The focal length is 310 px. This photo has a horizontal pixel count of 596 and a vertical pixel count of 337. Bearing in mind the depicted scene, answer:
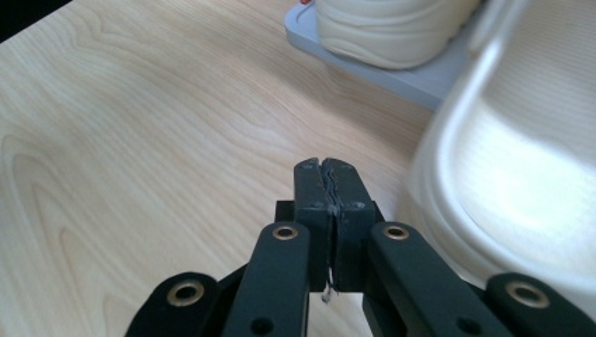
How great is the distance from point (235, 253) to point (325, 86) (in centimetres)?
12.4

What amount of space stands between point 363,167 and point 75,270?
171mm

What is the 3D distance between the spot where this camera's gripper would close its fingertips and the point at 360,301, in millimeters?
63

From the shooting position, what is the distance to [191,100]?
0.223 metres

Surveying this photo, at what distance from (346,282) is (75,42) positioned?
344 millimetres

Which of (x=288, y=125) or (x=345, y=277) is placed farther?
(x=288, y=125)

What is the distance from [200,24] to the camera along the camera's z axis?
27.3cm

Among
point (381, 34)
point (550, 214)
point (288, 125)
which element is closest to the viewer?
point (550, 214)

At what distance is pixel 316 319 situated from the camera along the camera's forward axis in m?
0.137

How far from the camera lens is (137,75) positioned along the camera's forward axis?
0.249 metres

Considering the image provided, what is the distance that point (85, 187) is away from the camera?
198mm

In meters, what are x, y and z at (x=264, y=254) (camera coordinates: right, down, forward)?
(-0.007, 0.018, 0.064)

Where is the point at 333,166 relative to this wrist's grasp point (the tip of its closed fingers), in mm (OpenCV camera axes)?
(3, -7, -15)

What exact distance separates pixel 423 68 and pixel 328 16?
6.8cm

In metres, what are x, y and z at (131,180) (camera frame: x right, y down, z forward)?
(-0.106, 0.008, 0.194)

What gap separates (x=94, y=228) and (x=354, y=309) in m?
0.155

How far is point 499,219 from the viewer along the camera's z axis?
0.464ft

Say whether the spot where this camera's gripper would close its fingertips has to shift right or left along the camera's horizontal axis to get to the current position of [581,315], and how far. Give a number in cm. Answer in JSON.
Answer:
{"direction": "right", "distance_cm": 3.8}

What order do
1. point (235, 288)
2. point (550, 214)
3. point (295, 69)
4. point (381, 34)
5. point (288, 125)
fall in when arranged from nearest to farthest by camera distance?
point (235, 288)
point (550, 214)
point (381, 34)
point (288, 125)
point (295, 69)

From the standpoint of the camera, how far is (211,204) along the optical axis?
0.579 ft

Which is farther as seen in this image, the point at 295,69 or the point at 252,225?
the point at 295,69

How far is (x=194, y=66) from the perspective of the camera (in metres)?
0.243

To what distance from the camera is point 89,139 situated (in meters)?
0.220

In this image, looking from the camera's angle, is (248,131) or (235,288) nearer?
(235,288)

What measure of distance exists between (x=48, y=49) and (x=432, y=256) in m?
0.376

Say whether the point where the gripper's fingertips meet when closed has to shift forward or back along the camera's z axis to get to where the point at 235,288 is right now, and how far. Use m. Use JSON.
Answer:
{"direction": "back", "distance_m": 0.048}

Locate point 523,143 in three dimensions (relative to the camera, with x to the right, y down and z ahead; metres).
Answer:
(0.114, -0.012, 0.153)
